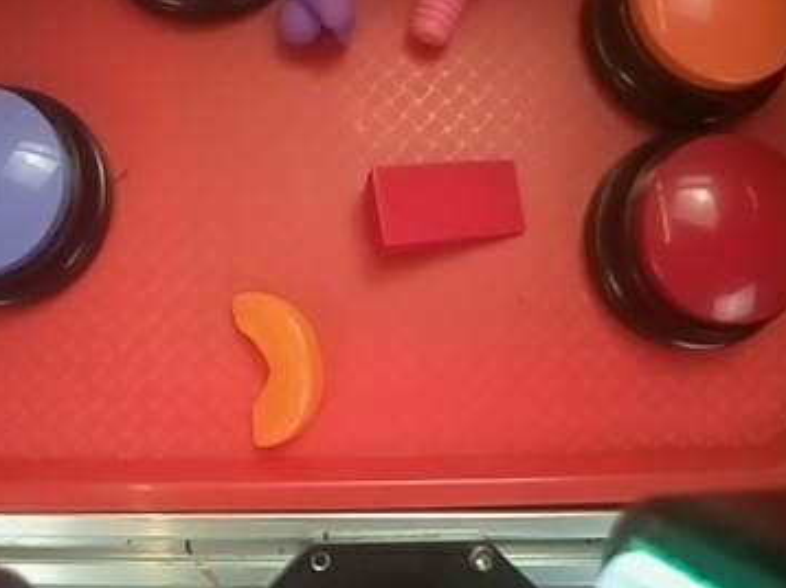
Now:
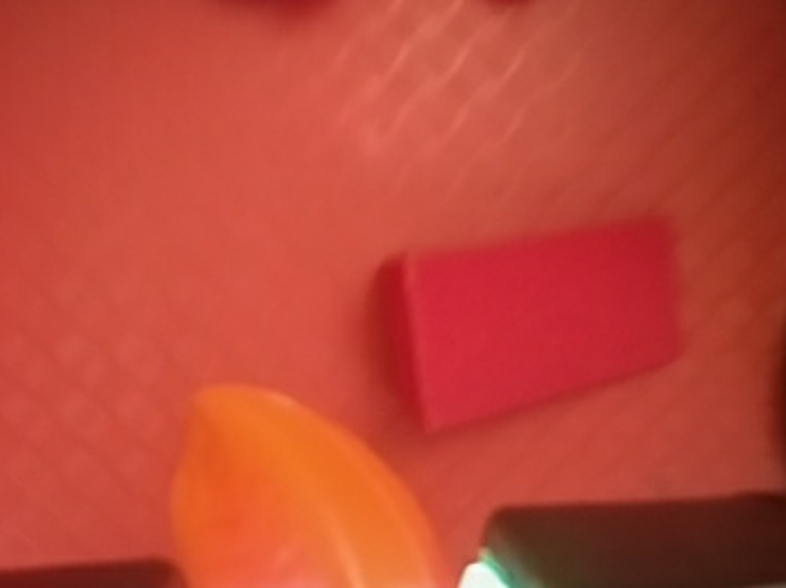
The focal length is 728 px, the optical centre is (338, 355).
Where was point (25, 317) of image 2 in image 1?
[189, 214]
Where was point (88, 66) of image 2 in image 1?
[222, 95]
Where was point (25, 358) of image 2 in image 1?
[188, 234]
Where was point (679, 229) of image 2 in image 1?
[518, 167]
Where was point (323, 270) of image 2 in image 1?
[336, 190]
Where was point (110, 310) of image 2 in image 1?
[231, 210]
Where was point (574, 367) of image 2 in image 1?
[457, 225]
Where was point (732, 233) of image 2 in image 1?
[547, 169]
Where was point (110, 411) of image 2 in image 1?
[230, 260]
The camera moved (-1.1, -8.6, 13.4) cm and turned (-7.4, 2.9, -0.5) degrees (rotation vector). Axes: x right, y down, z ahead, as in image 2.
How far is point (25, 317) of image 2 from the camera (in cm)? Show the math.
In image 1: (189, 214)
Lens distortion: small
With the camera's turn undone = (189, 214) rotated by (7.4, -2.9, 0.5) degrees = (146, 109)
Disparity in y = 109 − 317 = -208 px
Pixels from centre = 109 − 355 = -246 px
Depth = (focal length × move down − pixels from centre × move ahead) ÷ disparity = (728 × (-8.6) − (-246) × 13.4) ÷ (-208) = (-6260.8 − (-3296.4)) ÷ (-208) = -2964.4 ÷ (-208) = 14.3 cm
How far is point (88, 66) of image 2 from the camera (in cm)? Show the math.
In image 1: (222, 95)
Lens distortion: small
With the camera's turn undone = (222, 95) rotated by (7.4, -2.9, 0.5) degrees = (179, -21)
Disparity in x = 179 − 88 = 91 px
Pixels from centre = 179 − 338 = -159 px
Depth = (focal length × move right − pixels from centre × move ahead) ÷ disparity = (728 × (-1.1) − (-159) × 13.4) ÷ 91 = (-800.8 − (-2130.6)) ÷ 91 = 1329.8 ÷ 91 = 14.6 cm
